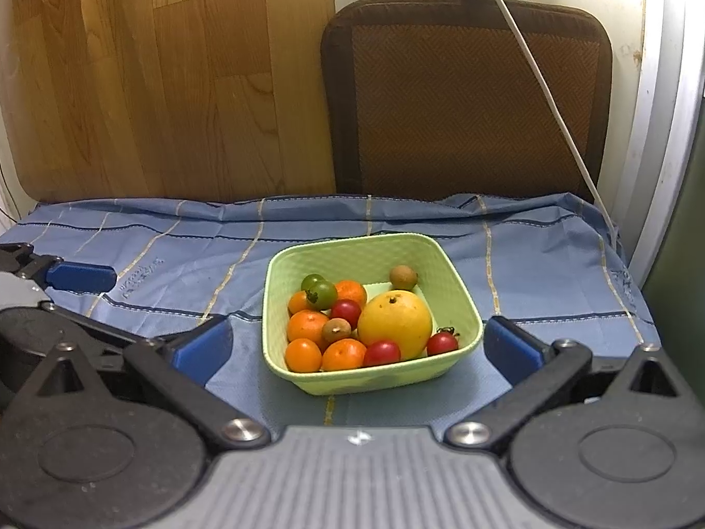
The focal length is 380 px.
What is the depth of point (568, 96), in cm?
41.7
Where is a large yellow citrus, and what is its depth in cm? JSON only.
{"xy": [394, 324], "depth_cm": 28.5}
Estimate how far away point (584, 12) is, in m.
0.359
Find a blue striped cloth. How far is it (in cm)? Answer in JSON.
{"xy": [545, 269], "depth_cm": 40.5}
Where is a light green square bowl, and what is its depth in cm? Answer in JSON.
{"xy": [455, 282], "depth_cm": 32.8}
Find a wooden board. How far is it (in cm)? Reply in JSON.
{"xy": [168, 67], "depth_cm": 45.9}
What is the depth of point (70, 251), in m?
0.482
